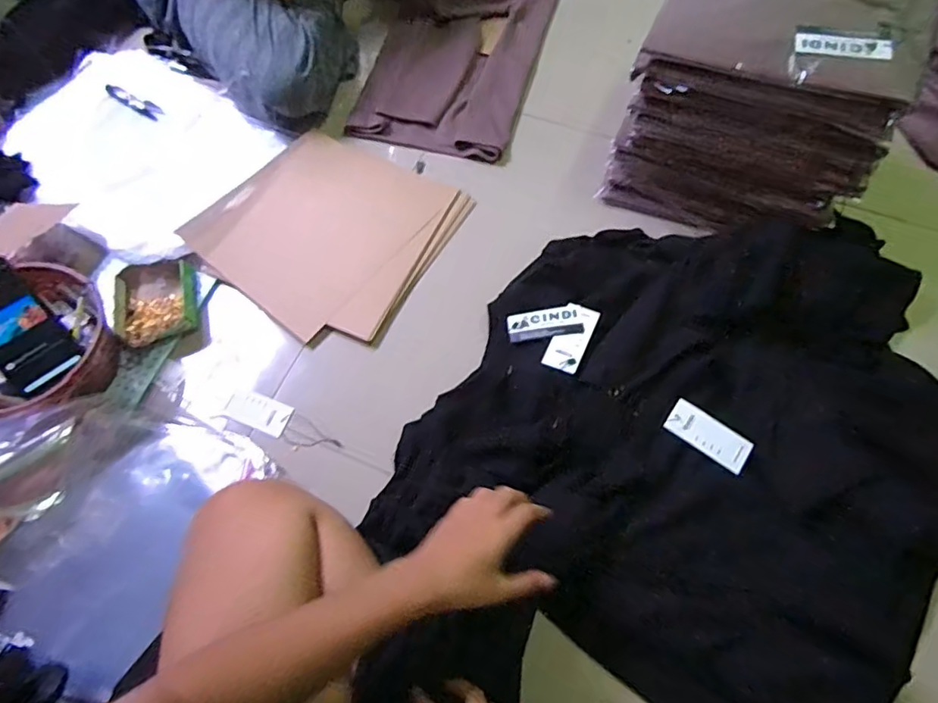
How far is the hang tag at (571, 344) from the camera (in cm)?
66.1
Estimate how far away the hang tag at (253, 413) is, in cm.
67.5
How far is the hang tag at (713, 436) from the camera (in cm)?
61.2
